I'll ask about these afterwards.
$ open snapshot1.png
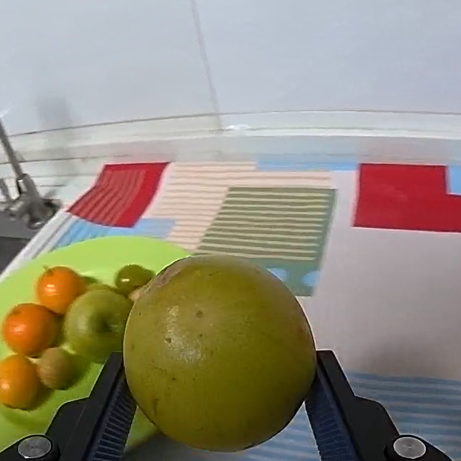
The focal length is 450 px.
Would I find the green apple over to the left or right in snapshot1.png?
Left
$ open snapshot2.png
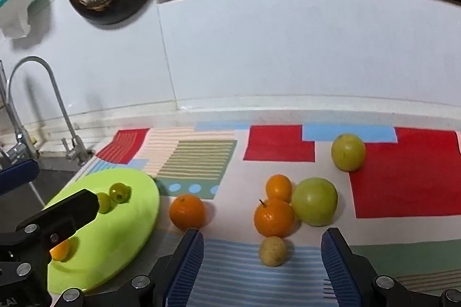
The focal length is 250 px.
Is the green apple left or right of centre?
Right
